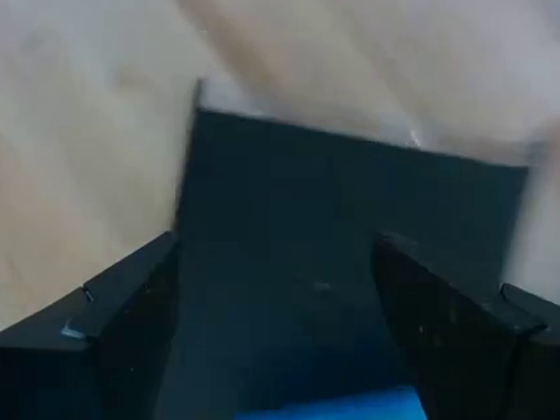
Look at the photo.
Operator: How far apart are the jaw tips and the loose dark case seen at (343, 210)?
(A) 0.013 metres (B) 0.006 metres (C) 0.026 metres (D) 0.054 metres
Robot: D
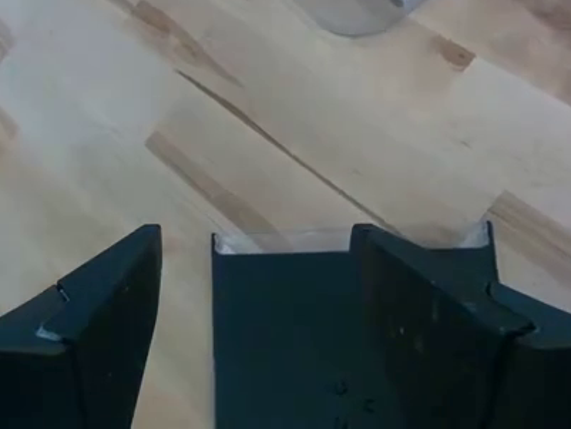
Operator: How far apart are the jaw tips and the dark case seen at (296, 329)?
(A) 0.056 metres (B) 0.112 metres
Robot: B
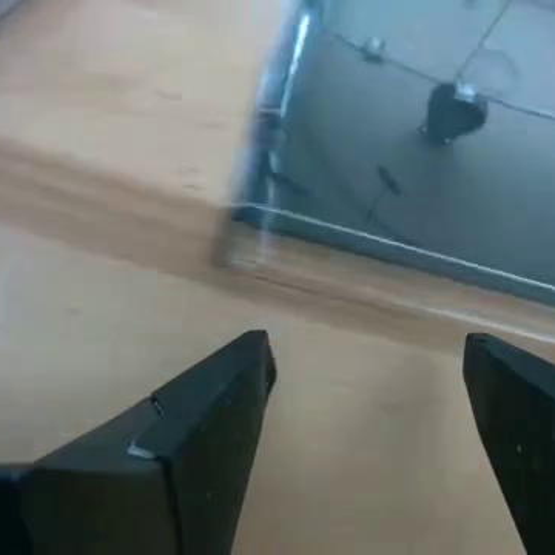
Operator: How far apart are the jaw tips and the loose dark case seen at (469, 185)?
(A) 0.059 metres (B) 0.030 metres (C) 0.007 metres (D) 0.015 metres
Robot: A
